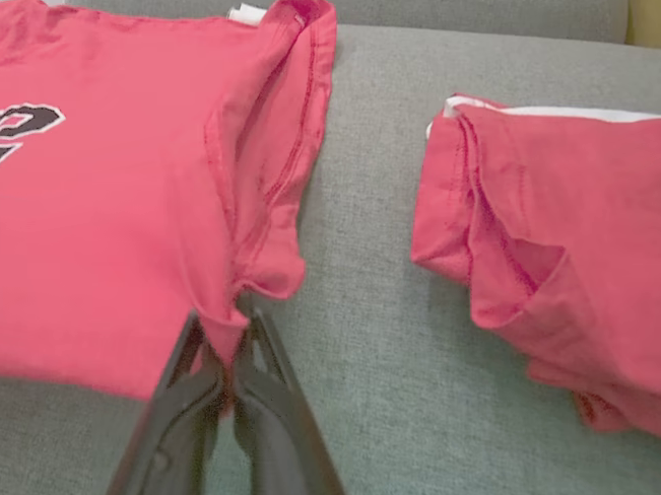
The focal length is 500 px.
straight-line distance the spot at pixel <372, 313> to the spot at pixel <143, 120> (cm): 15.3
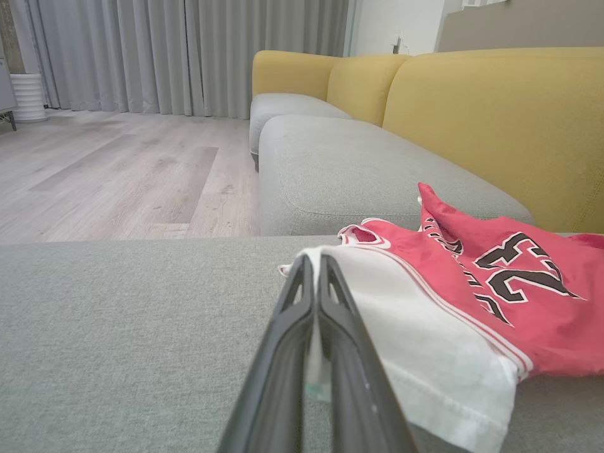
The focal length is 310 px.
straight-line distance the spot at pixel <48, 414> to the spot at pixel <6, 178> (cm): 179.0
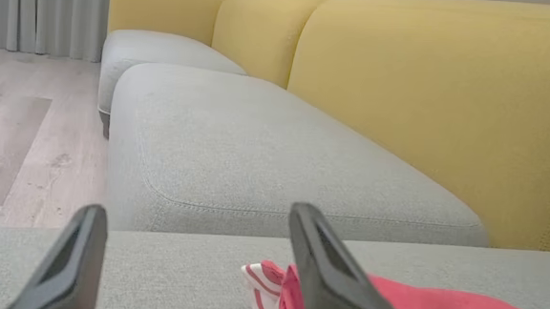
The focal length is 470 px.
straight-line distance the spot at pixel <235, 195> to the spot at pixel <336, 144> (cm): 33.3
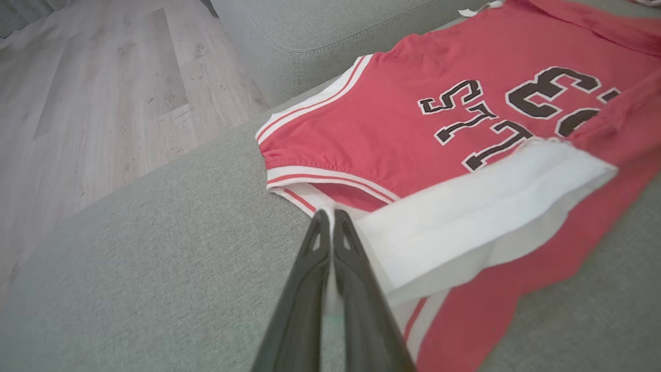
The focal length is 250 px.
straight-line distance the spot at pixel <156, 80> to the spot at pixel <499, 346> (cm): 141.9
